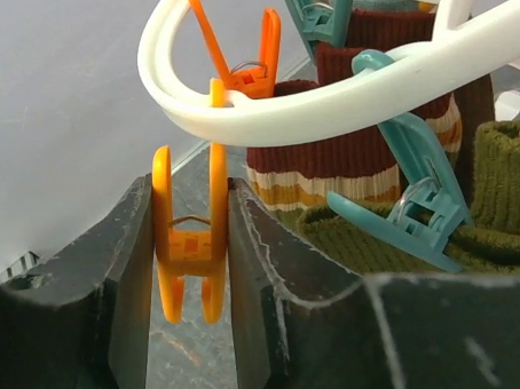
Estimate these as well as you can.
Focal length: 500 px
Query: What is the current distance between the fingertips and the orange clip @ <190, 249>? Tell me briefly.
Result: 24 mm, roughly.
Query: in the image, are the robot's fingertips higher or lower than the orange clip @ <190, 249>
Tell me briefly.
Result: The robot's fingertips are higher in the image.
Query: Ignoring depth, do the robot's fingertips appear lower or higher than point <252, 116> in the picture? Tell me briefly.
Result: The robot's fingertips are lower in the picture.
